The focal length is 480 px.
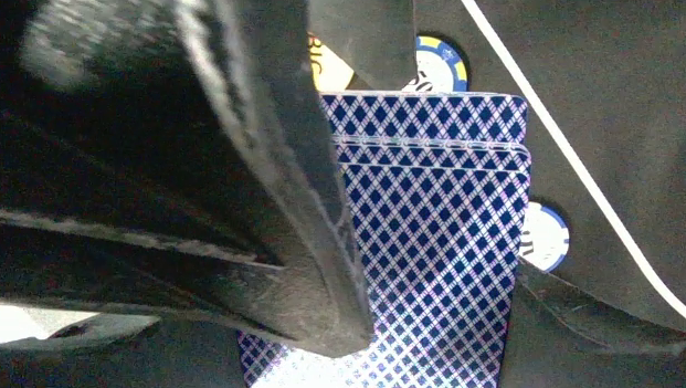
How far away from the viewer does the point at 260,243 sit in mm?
62

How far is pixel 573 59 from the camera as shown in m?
0.192

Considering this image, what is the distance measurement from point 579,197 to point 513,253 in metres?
0.139

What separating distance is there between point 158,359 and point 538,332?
0.064 meters

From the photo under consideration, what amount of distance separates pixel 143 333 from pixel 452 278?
60 millimetres

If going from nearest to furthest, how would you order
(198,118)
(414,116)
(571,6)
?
(198,118) < (414,116) < (571,6)

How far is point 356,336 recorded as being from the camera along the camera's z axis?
91 millimetres

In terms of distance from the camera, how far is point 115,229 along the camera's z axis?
55 mm

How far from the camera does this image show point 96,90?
44 millimetres

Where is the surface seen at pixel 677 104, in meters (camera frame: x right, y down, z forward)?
(0.141, -0.037, 0.190)

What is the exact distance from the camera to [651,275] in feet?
0.724

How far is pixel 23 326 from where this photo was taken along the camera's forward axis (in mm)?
307

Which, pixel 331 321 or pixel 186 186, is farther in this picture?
pixel 331 321

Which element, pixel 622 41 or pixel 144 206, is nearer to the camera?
pixel 144 206

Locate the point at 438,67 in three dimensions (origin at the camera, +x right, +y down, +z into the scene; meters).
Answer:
(0.041, -0.054, 0.201)

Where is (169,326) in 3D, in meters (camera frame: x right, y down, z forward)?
(-0.029, 0.022, 0.082)

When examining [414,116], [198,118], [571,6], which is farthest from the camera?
[571,6]

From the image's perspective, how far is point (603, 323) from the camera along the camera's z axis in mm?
73

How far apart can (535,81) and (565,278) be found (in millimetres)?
99

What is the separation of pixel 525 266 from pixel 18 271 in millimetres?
92

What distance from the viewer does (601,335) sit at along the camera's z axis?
0.218 feet

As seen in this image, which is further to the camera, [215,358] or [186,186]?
[215,358]

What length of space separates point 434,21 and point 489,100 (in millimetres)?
122
